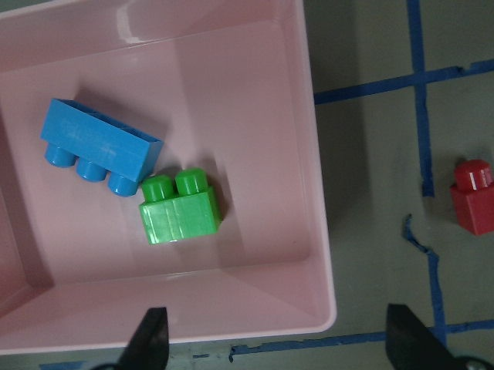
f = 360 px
Prompt: left or right for the blue brick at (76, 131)
Answer in a sentence.
Response: To grasp the blue brick, the jaws have to slide left.

Prompt: Along the gripper's axis, how far is the blue brick ahead of the jaws? Roughly is fine. Answer in a sentence.
Response: The approach depth from the fingertips to the blue brick is about 155 millimetres.

Prompt: My hand camera: how far up or down to the blue brick from my aim? Roughly is fine. Answer in a sentence.
Response: Aligning the fingers with the blue brick, as seen in the wrist camera, takes a vertical move of 87 millimetres up.

